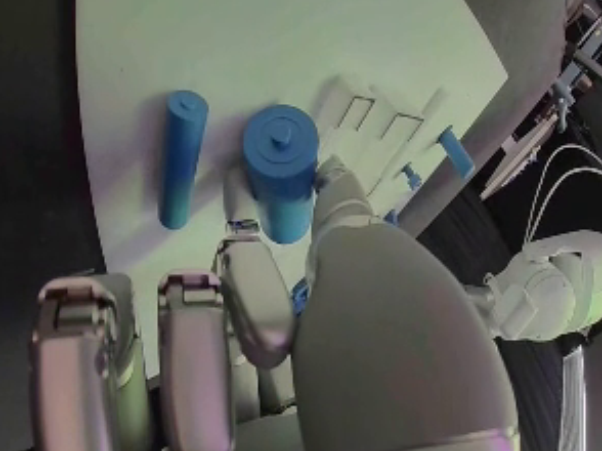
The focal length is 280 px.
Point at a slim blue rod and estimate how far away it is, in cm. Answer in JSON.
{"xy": [181, 156], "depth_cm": 8.6}
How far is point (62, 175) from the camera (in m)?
0.077
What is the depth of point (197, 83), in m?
0.085
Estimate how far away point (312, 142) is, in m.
0.108
